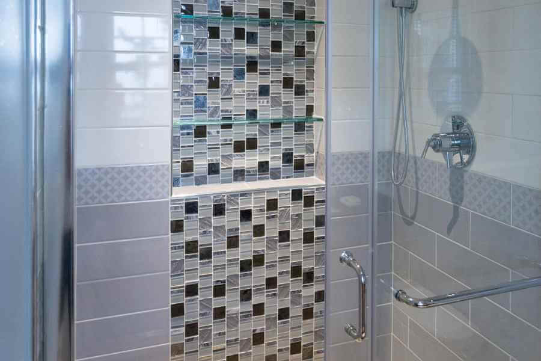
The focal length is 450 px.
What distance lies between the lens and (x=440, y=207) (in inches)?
38.2

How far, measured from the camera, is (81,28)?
140 cm

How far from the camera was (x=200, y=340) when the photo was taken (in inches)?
65.7

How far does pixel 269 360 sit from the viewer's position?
5.87ft

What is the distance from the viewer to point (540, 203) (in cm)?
82

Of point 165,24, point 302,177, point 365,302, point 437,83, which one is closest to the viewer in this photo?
point 437,83

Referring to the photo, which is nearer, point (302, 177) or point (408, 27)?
point (408, 27)

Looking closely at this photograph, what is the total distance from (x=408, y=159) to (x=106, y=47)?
1.01m

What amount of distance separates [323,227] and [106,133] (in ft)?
2.94

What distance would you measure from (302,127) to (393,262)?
926 millimetres

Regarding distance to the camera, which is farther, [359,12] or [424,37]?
[359,12]

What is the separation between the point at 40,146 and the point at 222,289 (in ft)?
5.04

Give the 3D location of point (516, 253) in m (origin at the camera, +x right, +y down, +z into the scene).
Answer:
(0.47, 0.14, 0.86)

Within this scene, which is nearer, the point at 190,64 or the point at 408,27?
the point at 408,27

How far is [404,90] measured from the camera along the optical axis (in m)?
1.03

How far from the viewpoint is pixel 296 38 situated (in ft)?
6.02

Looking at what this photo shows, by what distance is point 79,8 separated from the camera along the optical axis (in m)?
1.41

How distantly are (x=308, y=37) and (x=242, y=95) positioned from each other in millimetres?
377

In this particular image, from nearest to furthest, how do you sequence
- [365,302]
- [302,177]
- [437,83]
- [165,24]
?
[437,83], [365,302], [165,24], [302,177]

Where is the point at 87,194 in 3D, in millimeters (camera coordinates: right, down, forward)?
(-601, 44, 1465)

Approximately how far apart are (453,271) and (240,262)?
0.91 metres

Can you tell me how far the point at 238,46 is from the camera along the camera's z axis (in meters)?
1.76

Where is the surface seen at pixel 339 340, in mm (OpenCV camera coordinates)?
(206, 480, 1336)
